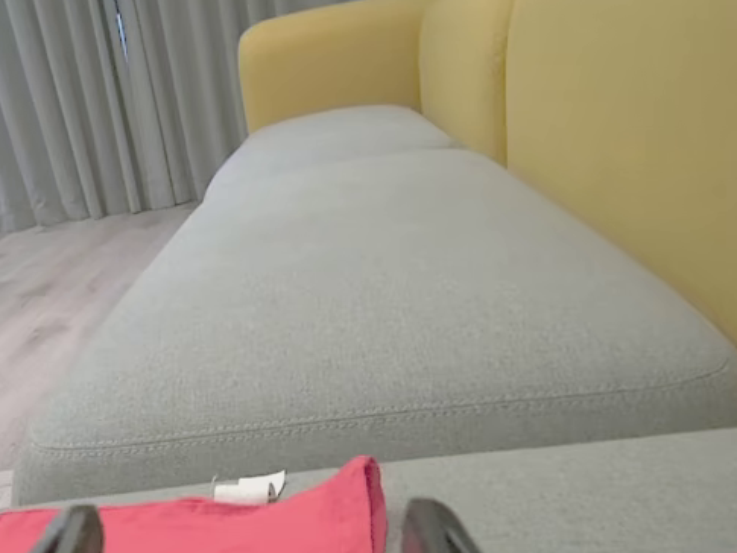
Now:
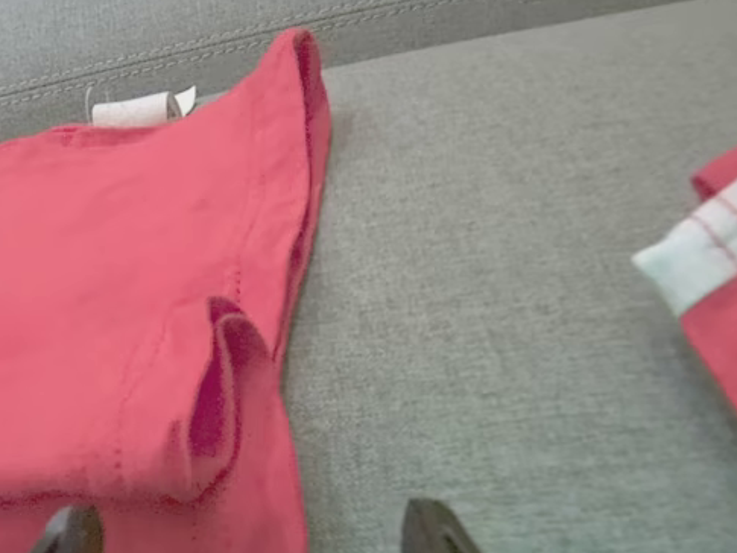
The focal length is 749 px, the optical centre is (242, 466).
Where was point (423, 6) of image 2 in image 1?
[454, 413]
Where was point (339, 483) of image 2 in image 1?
out of view
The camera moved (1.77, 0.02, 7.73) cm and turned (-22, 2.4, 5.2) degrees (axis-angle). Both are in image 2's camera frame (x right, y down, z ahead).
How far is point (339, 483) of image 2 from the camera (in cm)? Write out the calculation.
Same point in image 1: out of view, so can't triangulate
Depth ≈ 13.4 cm
